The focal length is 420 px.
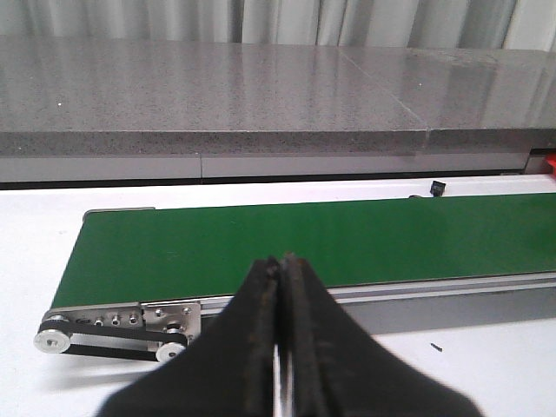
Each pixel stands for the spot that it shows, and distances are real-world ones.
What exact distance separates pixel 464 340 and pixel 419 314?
2.01 inches

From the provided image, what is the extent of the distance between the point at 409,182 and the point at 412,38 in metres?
0.730

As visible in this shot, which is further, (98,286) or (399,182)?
(399,182)

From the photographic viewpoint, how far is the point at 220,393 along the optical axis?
0.195ft

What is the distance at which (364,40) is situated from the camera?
1258mm

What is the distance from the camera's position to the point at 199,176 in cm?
70.2

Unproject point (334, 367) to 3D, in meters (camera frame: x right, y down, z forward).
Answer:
(0.009, 0.028, 0.067)

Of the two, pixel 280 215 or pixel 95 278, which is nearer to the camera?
pixel 95 278

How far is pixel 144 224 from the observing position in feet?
1.580

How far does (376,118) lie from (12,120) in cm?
57.3

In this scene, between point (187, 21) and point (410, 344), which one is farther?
point (187, 21)

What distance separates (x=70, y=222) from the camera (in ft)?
1.938

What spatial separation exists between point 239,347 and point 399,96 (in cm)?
84.2

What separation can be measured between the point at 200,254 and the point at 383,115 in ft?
1.495

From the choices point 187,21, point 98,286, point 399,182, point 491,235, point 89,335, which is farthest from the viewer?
point 187,21

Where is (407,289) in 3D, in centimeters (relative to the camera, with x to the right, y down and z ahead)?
(12.7, 9.9, 42.2)

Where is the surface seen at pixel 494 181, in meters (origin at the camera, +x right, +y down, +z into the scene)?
(0.384, -0.014, 0.764)

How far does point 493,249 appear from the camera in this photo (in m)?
0.473

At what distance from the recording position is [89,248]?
441 mm

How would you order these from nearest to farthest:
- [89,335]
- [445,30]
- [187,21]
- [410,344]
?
[89,335] < [410,344] < [187,21] < [445,30]

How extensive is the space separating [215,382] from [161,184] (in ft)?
2.163

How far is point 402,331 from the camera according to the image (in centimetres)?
45.8

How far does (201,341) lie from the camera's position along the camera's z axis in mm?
76
